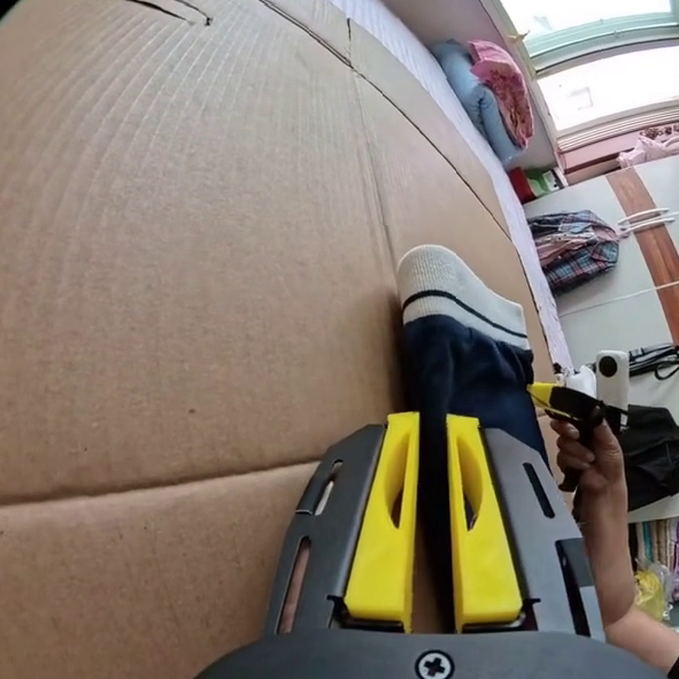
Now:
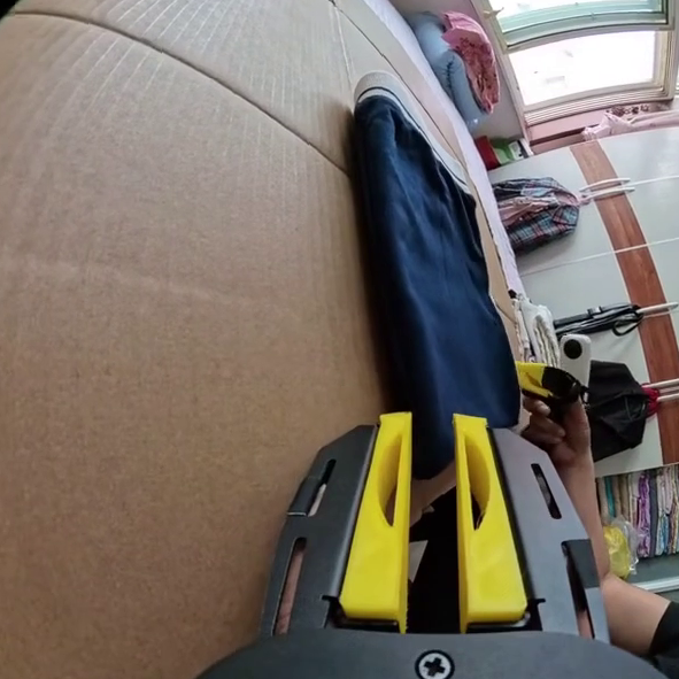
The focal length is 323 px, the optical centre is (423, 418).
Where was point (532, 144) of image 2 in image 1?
[567, 172]
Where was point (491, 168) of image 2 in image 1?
[526, 202]
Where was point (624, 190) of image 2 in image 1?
[663, 221]
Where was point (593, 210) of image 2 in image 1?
[633, 244]
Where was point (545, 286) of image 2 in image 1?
[585, 327]
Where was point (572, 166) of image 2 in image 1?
[610, 196]
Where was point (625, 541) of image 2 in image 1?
[661, 587]
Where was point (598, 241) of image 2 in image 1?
[638, 278]
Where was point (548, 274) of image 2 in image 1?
[588, 314]
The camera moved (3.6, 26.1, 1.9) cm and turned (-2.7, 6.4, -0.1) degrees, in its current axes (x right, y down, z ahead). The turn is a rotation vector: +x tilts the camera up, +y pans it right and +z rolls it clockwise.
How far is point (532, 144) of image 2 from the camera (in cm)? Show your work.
Same point in image 1: (567, 172)
Lens distortion: too large to triangulate
Depth ≈ 261.6 cm
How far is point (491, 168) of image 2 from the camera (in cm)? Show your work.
Same point in image 1: (526, 202)
Lens distortion: too large to triangulate
Depth ≈ 266.3 cm
